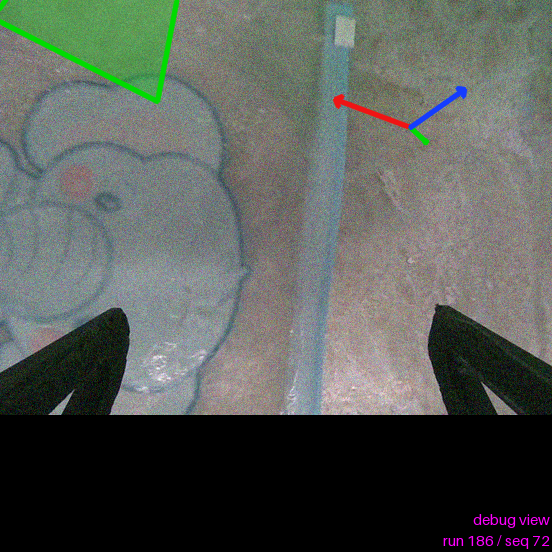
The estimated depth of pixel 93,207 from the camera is 0.155 metres.
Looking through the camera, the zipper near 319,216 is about 0.167 metres away.
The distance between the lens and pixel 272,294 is 0.163 metres.
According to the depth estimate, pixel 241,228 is 0.162 metres from the camera.
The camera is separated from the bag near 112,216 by 0.156 metres.
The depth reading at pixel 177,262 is 0.159 metres.
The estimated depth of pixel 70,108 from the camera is 0.155 metres.
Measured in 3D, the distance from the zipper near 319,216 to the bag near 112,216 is 0.098 metres.
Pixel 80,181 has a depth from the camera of 0.155 metres.
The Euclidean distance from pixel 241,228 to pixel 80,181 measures 0.077 metres.
